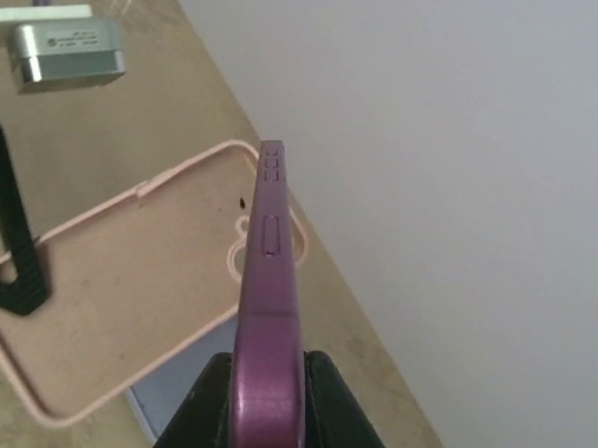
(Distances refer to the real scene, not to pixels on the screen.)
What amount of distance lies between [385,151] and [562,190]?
184 millimetres

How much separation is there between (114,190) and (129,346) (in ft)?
1.067

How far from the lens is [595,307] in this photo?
494 millimetres

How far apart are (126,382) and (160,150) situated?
404 millimetres

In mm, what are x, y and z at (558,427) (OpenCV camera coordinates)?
(248, 195, 543)

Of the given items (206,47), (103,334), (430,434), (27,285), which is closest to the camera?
(27,285)

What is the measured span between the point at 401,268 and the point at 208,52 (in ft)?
1.320

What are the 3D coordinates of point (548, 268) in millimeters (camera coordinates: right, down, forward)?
(229, 40, 514)

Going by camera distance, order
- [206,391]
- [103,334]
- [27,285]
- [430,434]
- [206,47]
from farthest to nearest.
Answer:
1. [206,47]
2. [430,434]
3. [103,334]
4. [27,285]
5. [206,391]

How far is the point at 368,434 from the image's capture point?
6.7cm

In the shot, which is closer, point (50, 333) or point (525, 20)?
point (50, 333)

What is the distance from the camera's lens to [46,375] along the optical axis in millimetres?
236

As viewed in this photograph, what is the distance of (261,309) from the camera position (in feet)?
0.277

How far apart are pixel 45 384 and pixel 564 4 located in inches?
18.54

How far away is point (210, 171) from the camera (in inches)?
11.99

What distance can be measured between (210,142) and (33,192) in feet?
0.761

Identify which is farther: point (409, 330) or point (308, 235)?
point (308, 235)

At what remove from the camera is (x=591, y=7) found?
0.441 metres

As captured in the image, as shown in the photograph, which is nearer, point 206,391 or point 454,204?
point 206,391

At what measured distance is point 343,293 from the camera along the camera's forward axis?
663mm

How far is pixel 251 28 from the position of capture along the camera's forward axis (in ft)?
2.259

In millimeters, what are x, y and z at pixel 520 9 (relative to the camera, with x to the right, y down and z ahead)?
(194, -189, 475)

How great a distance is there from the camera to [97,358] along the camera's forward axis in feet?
0.799
